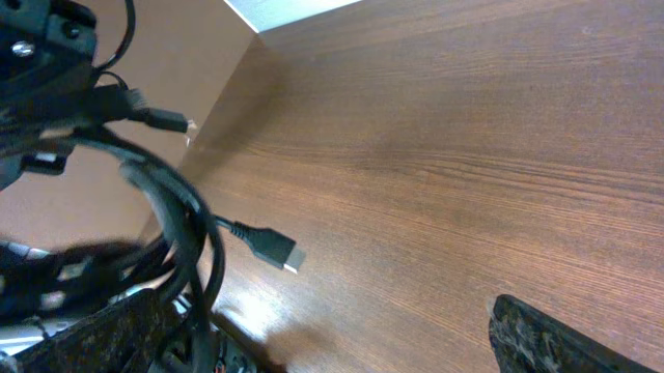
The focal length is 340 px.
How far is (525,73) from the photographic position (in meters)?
0.439

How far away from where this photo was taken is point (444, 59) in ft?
1.764

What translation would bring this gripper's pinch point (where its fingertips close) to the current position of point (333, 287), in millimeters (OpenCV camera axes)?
(6, 107, 373)

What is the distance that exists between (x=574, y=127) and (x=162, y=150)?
934 millimetres

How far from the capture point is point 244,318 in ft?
1.787

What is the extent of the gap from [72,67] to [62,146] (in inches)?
1.59

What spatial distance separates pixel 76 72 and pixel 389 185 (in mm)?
389

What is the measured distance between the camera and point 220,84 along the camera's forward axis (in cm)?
102.4

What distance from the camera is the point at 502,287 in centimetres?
34.3

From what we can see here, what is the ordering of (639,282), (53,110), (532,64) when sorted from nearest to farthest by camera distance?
(53,110) < (639,282) < (532,64)

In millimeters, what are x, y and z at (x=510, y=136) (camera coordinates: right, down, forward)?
(223, -61, 411)

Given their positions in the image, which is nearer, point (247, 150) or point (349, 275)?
point (349, 275)

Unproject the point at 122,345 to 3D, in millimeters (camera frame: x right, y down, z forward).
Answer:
(-48, 38, 78)

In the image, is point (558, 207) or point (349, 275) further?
point (349, 275)

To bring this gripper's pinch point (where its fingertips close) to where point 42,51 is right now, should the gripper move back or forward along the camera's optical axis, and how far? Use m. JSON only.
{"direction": "forward", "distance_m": 0.068}

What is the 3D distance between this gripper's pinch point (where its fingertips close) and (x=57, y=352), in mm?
60

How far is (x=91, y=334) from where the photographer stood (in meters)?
0.068

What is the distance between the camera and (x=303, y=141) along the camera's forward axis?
2.183 ft

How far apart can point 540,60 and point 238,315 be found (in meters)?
0.582

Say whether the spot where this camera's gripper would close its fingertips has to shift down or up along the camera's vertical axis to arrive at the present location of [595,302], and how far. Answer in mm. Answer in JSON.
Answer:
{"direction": "down", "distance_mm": 68}

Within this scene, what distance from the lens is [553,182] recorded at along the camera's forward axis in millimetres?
358

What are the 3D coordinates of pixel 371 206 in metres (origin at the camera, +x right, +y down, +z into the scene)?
(0.062, 0.031, 0.490)

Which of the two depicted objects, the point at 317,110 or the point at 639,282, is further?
the point at 317,110

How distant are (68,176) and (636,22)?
1.080 metres

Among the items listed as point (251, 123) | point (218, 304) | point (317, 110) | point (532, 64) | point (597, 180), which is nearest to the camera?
point (597, 180)

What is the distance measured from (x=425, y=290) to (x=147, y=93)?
2.823 feet

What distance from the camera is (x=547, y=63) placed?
0.427 metres
